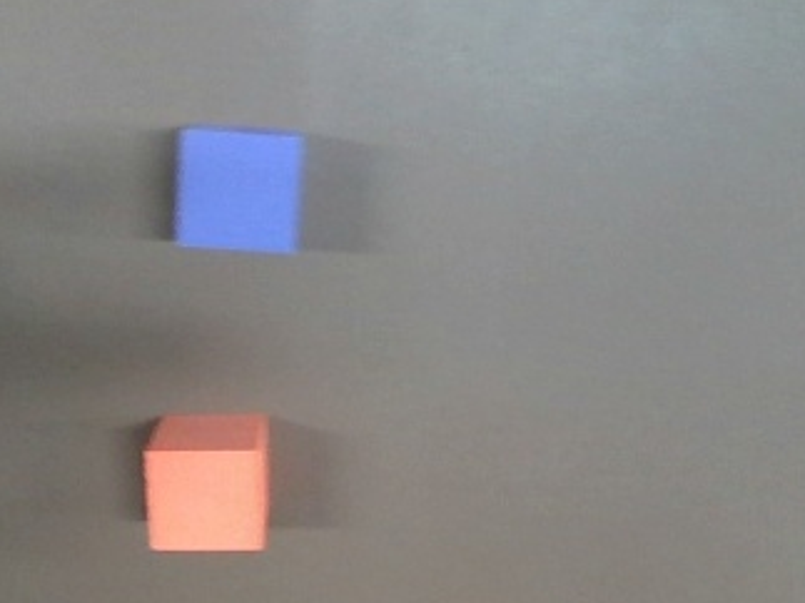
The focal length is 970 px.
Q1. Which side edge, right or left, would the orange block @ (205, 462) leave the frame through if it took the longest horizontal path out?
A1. Right.

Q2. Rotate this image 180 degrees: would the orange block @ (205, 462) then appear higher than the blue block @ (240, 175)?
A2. Yes.

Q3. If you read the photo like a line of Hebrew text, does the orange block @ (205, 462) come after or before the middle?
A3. After.

